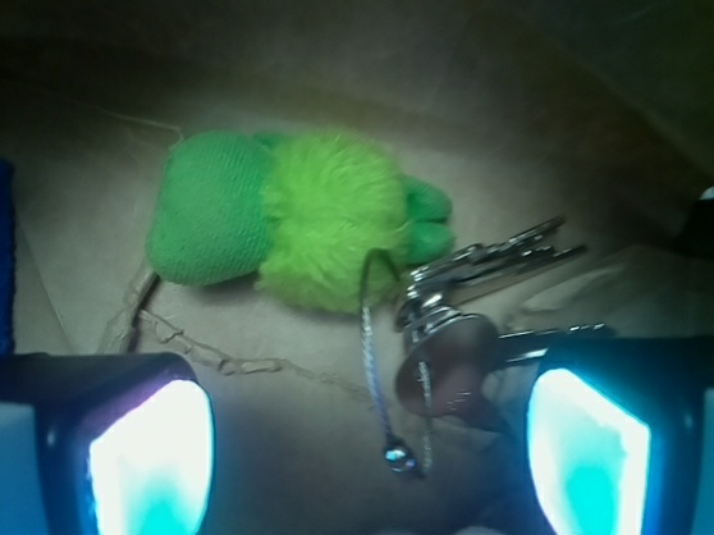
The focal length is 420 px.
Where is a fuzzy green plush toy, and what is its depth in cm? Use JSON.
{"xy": [291, 209], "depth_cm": 9.1}
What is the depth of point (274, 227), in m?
0.09
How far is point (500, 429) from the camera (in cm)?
11.0
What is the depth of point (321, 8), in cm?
10.6
